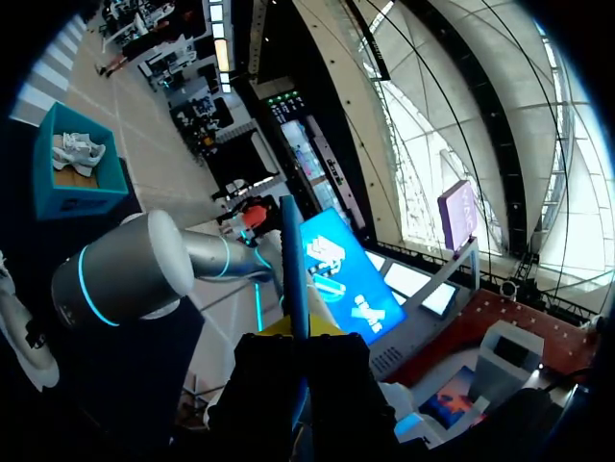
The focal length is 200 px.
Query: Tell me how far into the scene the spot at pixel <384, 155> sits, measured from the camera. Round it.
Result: 19 ft
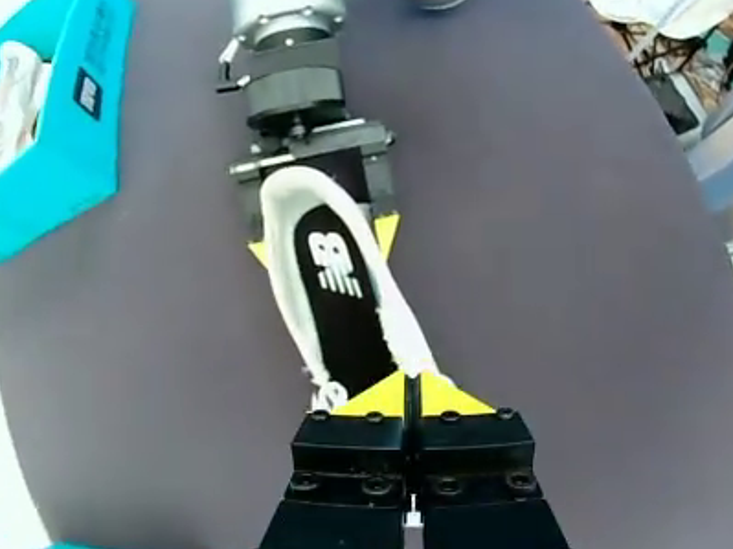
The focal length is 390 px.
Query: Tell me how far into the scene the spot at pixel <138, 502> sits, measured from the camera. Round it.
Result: 1 ft
